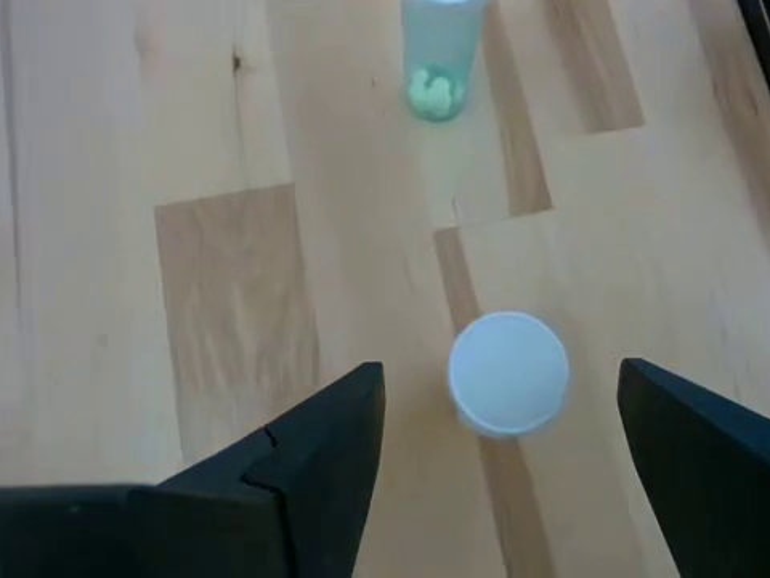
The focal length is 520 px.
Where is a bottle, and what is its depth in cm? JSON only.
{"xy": [457, 26], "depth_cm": 14.3}
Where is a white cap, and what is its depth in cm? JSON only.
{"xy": [507, 358], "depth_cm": 11.4}
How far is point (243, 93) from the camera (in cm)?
18.5
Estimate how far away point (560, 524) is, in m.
0.167
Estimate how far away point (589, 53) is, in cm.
20.0
